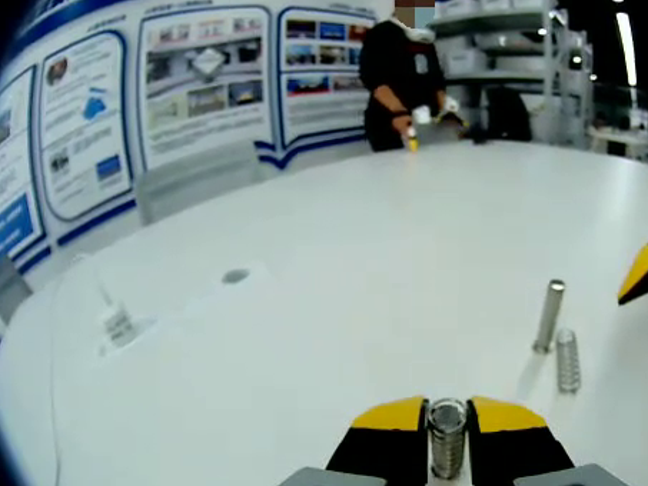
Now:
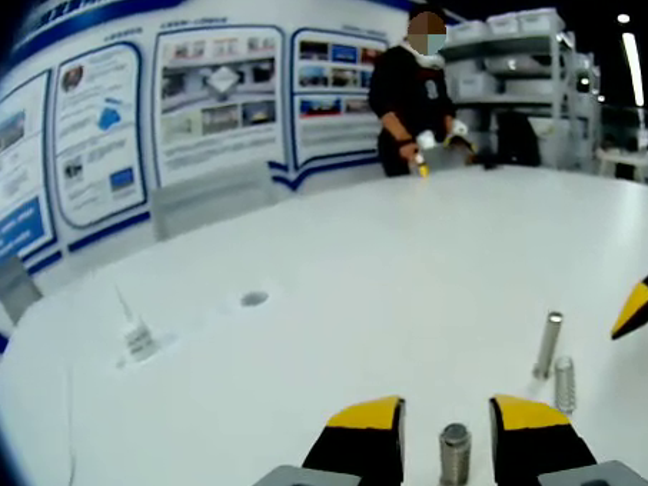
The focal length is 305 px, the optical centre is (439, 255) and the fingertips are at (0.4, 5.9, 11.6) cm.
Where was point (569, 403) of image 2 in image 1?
[572, 380]
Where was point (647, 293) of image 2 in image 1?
out of view
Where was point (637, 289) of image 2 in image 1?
[644, 251]
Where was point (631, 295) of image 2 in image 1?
[638, 257]
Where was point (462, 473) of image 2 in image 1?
[457, 465]
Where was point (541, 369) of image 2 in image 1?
[541, 343]
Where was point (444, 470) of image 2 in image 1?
[436, 462]
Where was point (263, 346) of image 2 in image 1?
[246, 327]
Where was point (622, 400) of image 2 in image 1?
[629, 375]
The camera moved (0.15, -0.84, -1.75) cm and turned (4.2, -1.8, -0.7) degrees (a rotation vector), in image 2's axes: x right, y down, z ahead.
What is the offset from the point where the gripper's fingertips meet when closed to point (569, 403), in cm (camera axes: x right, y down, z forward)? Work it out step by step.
In image 1: (572, 380)
Lens distortion: too large to triangulate
Depth by eye: about 18.9 cm
Right of the camera: about 9.4 cm
Down from the camera: about 10.8 cm
Offset = (right, down, depth) - fingertips = (9.4, 10.8, 18.9) - (0.4, 5.9, 11.6) = (9.0, 4.9, 7.3) cm
Between the fingers? no
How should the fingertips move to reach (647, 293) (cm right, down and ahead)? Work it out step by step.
In image 1: out of view, so can't triangulate
Depth by eye: about 19.0 cm
Right of the camera: about 15.6 cm
Down from the camera: about 2.9 cm
Offset = (right, down, depth) - fingertips = (15.6, 2.9, 19.0) - (0.4, 5.9, 11.6) = (15.2, -3.0, 7.4) cm
Between the fingers? no
